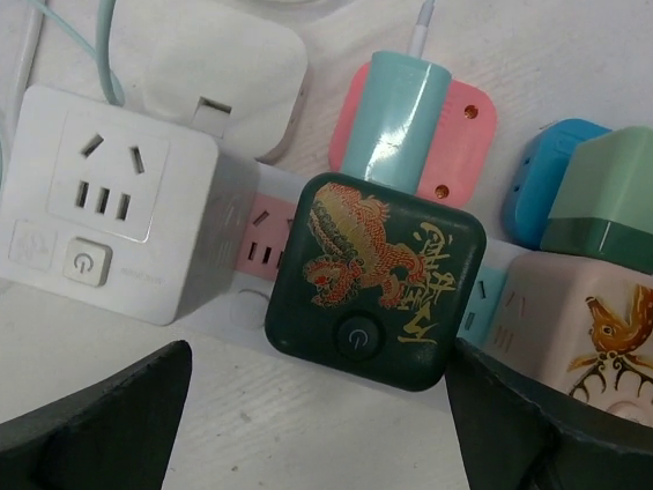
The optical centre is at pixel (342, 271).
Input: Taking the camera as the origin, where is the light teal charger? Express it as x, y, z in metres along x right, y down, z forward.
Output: 0.017, -0.051, 0.143
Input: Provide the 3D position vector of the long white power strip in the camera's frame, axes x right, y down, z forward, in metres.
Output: -0.049, 0.016, 0.223
